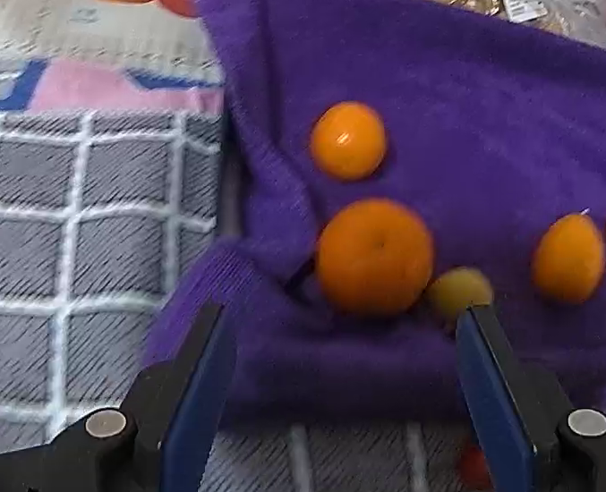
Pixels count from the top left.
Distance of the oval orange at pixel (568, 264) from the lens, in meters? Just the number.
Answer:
0.207
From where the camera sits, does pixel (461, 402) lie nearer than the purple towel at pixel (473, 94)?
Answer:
Yes.
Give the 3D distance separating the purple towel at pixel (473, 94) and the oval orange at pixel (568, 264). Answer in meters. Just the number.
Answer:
0.124
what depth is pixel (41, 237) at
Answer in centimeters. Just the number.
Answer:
19.1
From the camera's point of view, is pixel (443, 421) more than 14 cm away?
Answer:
Yes.
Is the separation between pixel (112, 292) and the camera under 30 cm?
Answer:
Yes.
